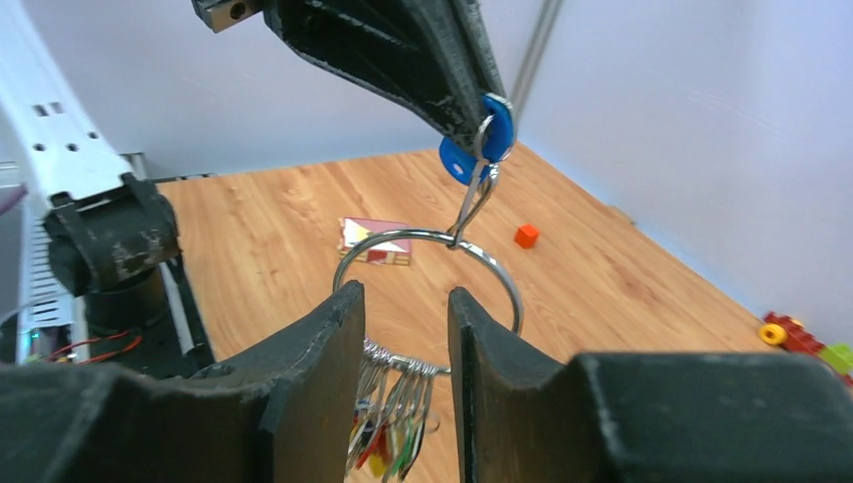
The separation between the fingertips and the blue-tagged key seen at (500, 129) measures 2.5 inches.
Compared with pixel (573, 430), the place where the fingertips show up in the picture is higher.
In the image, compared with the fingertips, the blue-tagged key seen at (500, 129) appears higher.
